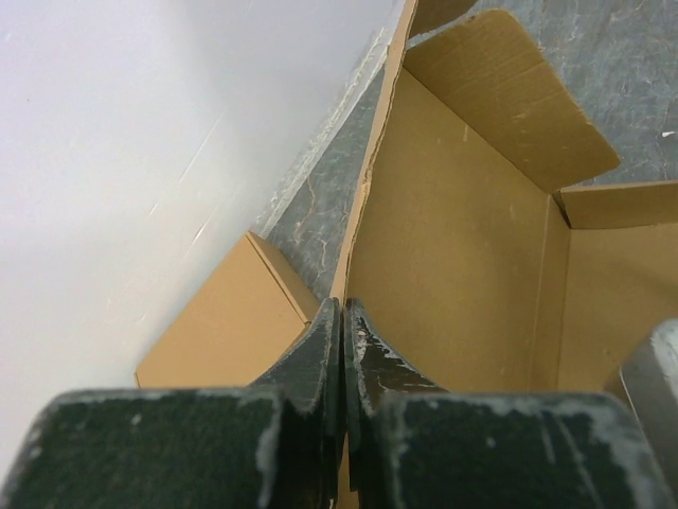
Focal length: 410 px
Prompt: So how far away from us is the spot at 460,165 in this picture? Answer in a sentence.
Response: The spot at 460,165 has a depth from the camera of 10.0 in.

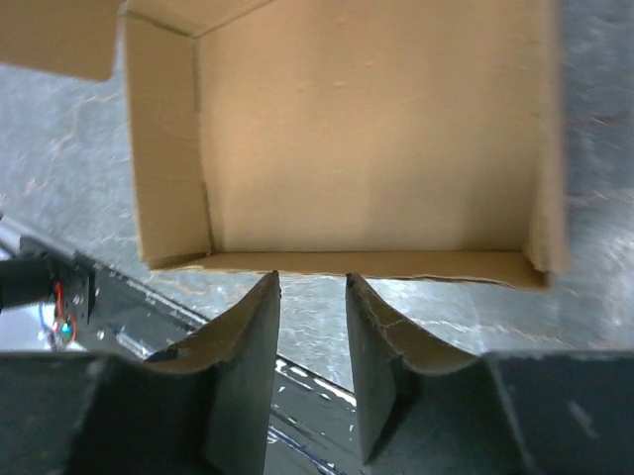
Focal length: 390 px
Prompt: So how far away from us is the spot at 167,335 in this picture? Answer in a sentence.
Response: The spot at 167,335 has a depth from the camera of 14.8 in.

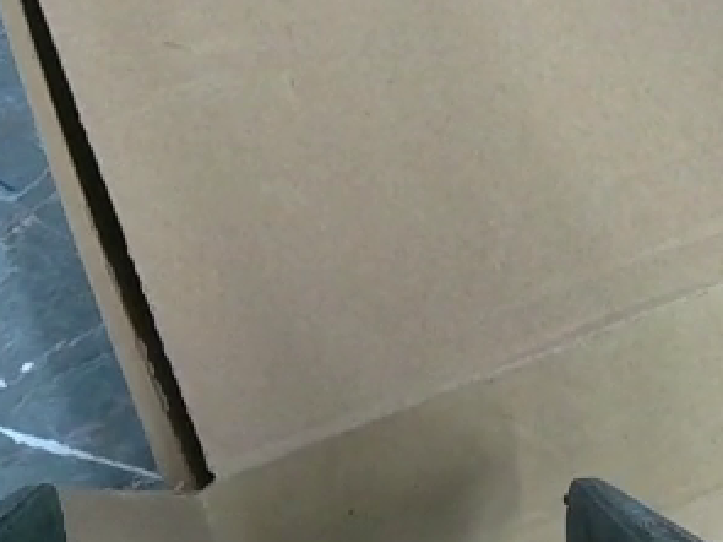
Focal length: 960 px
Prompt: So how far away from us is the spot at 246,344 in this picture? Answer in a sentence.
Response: The spot at 246,344 has a depth from the camera of 6.1 in.

